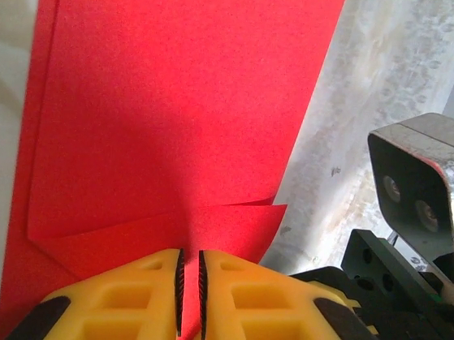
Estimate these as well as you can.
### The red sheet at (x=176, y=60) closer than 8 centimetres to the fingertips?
yes

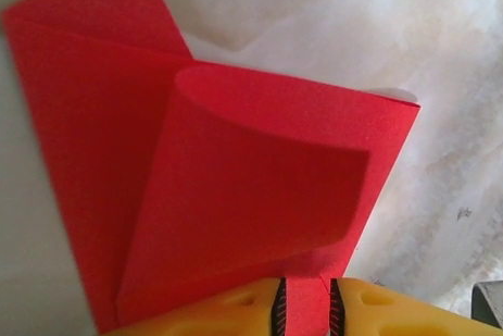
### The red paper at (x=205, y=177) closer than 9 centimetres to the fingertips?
yes

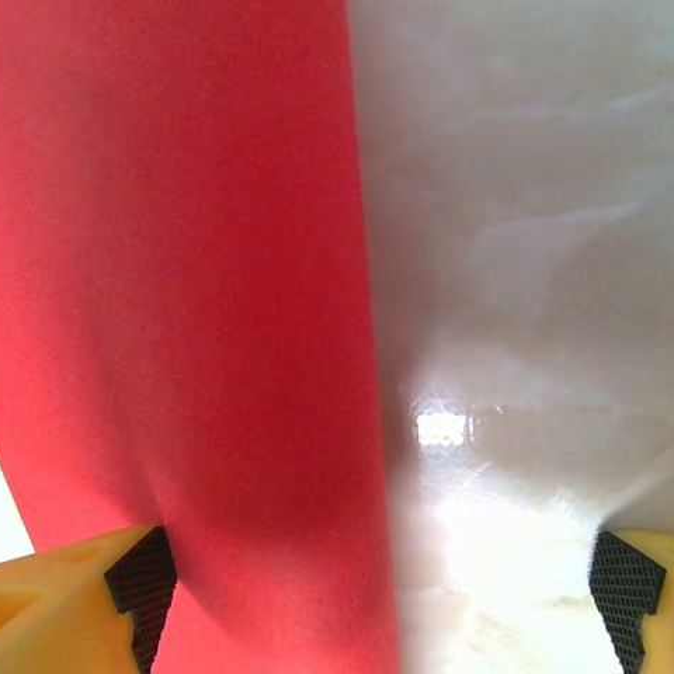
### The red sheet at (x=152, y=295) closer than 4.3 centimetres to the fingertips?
no

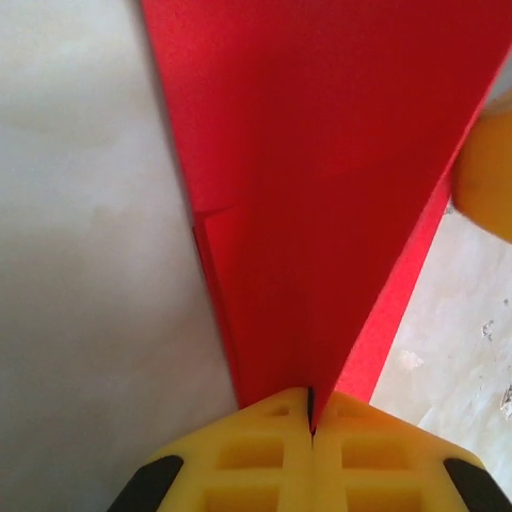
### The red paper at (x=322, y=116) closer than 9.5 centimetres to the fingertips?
yes

